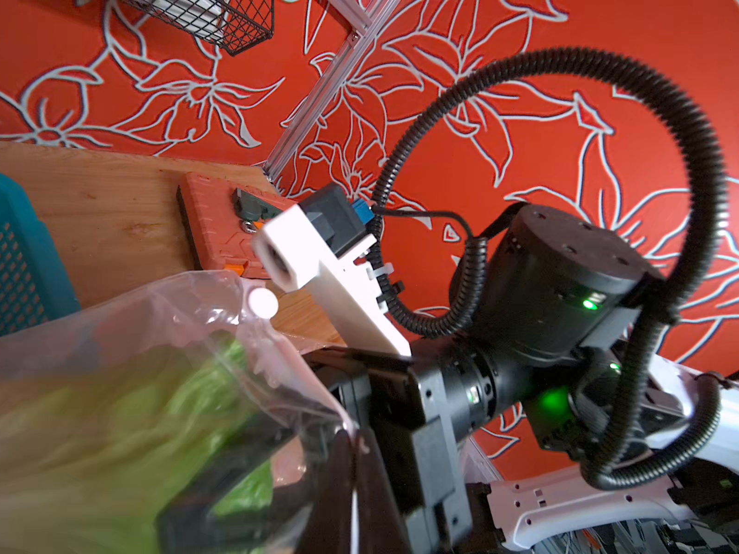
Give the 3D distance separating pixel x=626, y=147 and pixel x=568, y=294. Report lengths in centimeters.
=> 55.2 centimetres
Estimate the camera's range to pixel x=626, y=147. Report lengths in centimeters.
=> 53.8 centimetres
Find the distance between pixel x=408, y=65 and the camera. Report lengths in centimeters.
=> 65.4 centimetres
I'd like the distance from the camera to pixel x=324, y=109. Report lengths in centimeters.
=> 75.3 centimetres
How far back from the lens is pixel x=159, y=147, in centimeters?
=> 55.9 centimetres
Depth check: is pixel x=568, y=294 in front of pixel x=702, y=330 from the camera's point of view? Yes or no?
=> Yes
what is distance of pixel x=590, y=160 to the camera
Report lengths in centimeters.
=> 56.2 centimetres
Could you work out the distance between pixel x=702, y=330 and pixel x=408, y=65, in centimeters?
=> 70.2 centimetres
